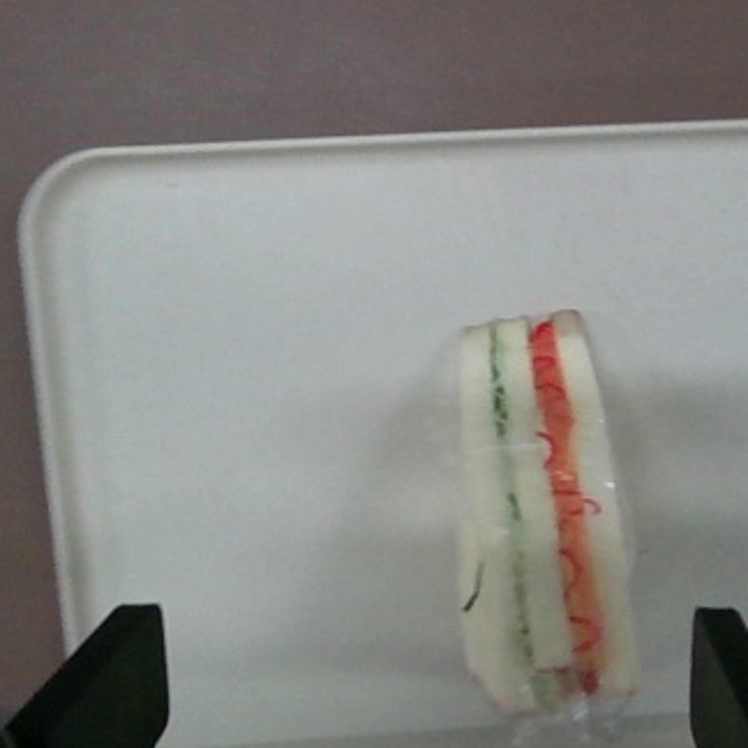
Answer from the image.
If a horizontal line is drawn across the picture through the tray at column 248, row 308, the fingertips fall below it.
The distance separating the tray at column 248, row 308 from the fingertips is 218mm.
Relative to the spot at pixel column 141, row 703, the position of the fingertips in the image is higher.
